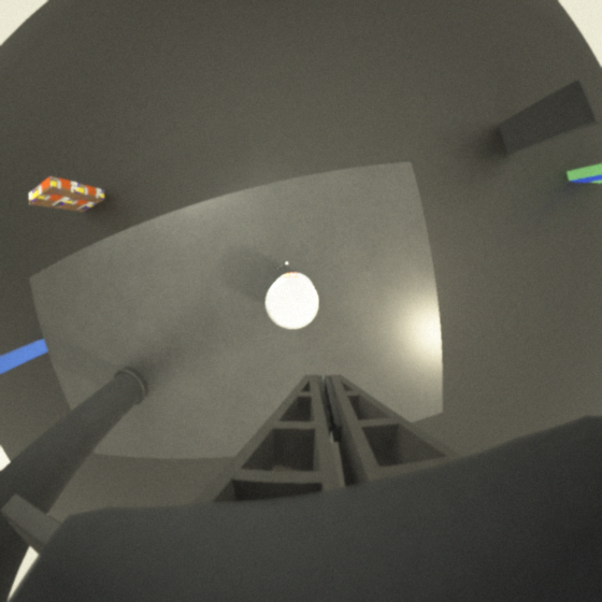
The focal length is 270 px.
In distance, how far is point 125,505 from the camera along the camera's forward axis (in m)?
1.61

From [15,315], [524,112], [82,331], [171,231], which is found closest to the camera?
[171,231]

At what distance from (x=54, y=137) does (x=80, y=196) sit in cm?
88.9

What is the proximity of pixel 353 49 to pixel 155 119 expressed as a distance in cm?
120.4

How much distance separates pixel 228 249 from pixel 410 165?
37.8 centimetres

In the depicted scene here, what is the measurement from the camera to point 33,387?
1415mm

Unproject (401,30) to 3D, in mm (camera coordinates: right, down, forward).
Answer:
(644, -1733, 1019)

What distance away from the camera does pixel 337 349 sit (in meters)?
0.50

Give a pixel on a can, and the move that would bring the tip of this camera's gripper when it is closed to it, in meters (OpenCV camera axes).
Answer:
(291,301), offset (-0.021, -0.030, 0.275)

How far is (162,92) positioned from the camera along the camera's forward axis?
1097 mm

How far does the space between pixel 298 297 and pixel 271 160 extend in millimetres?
1072

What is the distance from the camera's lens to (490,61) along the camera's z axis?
1.03 meters

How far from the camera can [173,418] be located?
52.7 centimetres

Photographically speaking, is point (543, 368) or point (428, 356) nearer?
point (428, 356)

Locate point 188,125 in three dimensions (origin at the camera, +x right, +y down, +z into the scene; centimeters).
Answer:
(-59.9, -93.8, 114.4)

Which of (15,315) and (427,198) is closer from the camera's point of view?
(427,198)

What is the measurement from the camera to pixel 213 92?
1112 millimetres

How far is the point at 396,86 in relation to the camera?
1108mm
